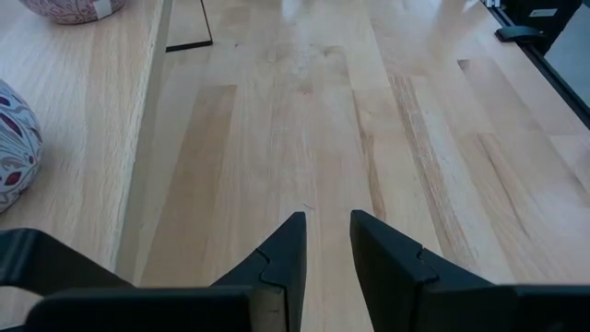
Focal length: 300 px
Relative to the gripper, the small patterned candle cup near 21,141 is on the left.
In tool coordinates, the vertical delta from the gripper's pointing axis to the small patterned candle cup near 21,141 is 3 cm up.
